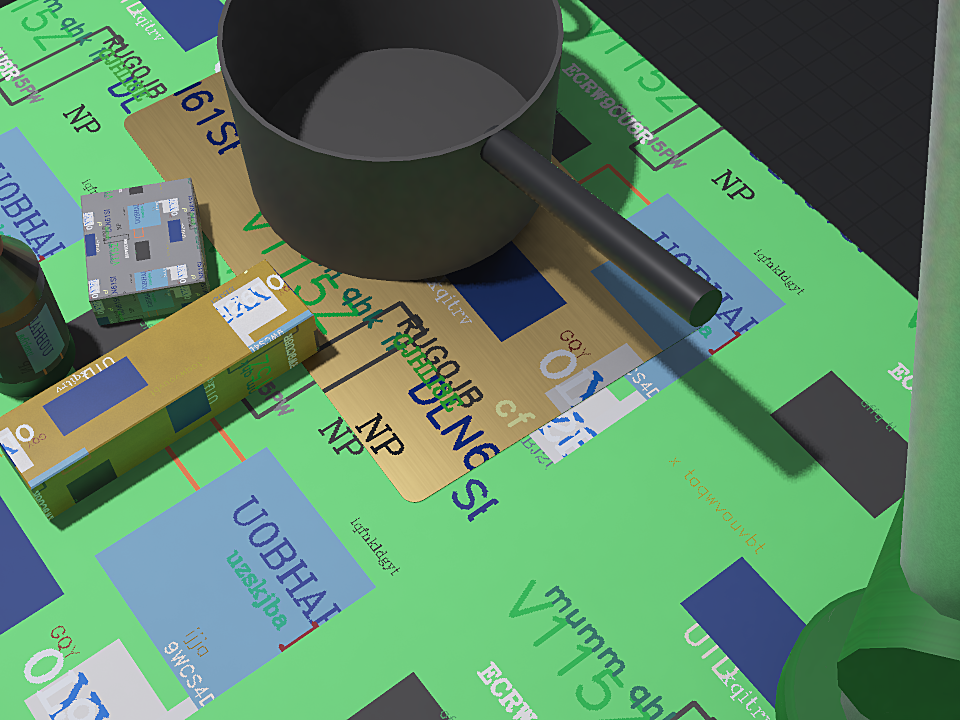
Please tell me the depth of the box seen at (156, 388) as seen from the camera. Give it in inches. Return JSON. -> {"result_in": 31.1}
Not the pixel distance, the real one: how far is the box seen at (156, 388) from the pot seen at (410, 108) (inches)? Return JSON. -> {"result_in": 10.7}
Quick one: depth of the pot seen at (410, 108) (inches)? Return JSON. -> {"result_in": 37.2}
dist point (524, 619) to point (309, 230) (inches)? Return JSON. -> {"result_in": 10.4}
